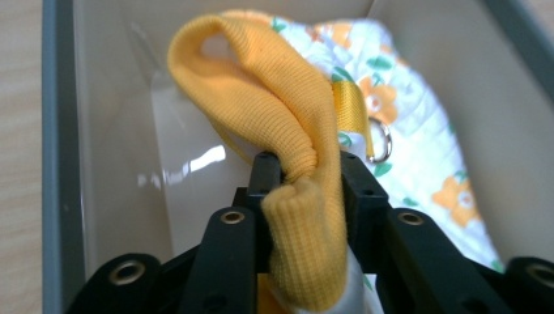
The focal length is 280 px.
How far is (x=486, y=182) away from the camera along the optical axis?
0.152m

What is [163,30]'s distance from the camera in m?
0.175

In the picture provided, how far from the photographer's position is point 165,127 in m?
0.183

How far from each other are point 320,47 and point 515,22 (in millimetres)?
88

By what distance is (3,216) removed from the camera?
0.524 ft

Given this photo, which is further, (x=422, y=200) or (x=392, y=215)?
(x=422, y=200)

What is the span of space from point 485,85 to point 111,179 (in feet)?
0.590

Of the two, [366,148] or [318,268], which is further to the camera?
[366,148]

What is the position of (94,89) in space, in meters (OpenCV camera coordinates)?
(-0.076, -0.028, 0.117)

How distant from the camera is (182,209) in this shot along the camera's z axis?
16.7 centimetres

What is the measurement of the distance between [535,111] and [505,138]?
18 millimetres

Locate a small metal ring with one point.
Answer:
(380,140)

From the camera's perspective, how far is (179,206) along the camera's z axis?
16.7 centimetres

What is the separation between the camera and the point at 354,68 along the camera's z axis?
0.522 ft

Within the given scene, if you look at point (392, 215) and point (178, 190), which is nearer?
point (392, 215)

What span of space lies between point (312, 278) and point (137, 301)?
38mm

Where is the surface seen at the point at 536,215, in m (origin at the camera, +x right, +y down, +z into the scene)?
(0.122, 0.027, 0.132)

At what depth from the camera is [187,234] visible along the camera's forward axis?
6.43 inches
